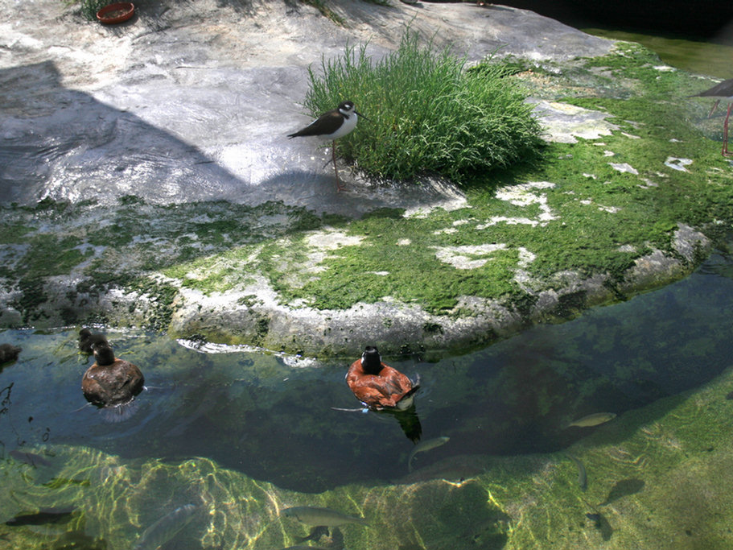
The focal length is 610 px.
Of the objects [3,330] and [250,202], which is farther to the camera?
[250,202]

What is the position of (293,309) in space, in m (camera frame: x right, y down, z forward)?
(-0.50, 0.24, 4.17)

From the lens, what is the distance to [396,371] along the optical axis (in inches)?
141

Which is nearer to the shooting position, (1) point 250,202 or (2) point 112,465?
(2) point 112,465

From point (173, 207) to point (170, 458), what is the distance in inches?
110

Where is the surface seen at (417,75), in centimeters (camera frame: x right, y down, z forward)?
(54, -208, 631)

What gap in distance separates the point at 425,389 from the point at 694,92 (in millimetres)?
7023

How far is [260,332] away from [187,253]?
43.8 inches

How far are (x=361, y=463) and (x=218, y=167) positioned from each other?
146 inches

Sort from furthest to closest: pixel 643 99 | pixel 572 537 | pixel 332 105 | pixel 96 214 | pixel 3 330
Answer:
1. pixel 643 99
2. pixel 332 105
3. pixel 96 214
4. pixel 3 330
5. pixel 572 537

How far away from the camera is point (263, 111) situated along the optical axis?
7.12 metres

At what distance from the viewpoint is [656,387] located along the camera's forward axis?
371cm

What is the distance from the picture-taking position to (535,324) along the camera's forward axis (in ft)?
13.7

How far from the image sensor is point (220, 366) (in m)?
3.96

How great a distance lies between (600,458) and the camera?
10.6 ft

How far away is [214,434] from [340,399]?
756 millimetres

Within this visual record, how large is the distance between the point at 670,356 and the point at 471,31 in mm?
8538

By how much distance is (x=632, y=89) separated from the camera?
8571 mm

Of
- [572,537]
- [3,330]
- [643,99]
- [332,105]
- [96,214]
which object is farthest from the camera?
[643,99]

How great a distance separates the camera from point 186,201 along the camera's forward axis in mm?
5590

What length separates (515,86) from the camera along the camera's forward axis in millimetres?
7238

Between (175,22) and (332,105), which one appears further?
(175,22)

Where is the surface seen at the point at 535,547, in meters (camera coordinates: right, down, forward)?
(0.79, 1.27, 2.81)
